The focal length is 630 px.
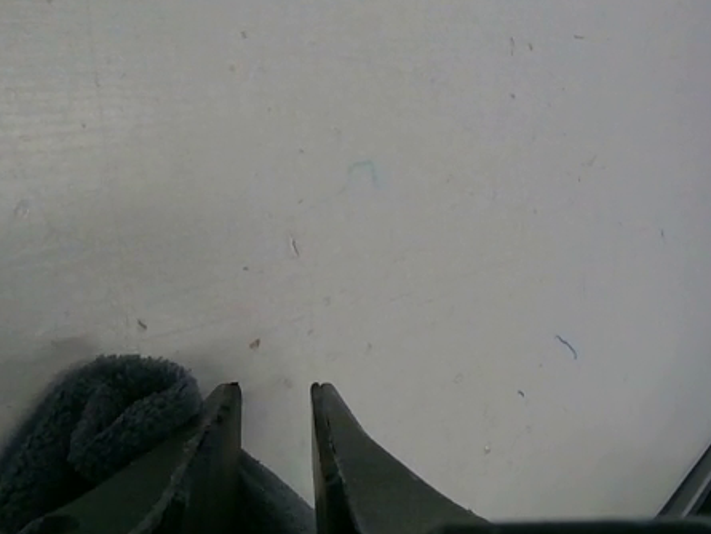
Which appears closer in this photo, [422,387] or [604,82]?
[422,387]

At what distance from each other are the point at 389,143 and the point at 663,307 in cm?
25.8

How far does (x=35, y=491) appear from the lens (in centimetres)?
11.3

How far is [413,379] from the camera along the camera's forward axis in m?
0.211

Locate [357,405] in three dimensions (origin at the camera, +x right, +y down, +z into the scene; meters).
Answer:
(0.000, 0.042, 0.191)

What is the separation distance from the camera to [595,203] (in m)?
0.313

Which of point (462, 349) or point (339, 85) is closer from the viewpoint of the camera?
point (339, 85)

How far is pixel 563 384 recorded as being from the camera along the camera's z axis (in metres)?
0.289

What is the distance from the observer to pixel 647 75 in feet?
1.195

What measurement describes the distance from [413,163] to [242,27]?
0.075 metres

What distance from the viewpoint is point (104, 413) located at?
121 millimetres

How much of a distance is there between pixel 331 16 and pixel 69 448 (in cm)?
13.7

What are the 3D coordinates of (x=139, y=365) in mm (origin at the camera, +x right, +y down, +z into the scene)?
(-47, 21, 132)

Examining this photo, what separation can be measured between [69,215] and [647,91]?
33.7 cm

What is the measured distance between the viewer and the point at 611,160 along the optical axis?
328 millimetres

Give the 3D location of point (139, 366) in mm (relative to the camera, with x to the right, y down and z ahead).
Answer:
(-47, 22, 132)

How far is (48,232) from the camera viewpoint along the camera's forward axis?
0.125m

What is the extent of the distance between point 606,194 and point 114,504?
29.9 cm

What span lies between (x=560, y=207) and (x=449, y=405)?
0.114 meters

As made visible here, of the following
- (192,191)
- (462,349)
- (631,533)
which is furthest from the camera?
(462,349)

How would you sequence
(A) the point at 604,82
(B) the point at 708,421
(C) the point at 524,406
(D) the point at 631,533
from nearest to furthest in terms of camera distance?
(D) the point at 631,533 → (C) the point at 524,406 → (A) the point at 604,82 → (B) the point at 708,421

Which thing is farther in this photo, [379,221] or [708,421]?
[708,421]

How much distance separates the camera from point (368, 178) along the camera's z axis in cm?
19.5
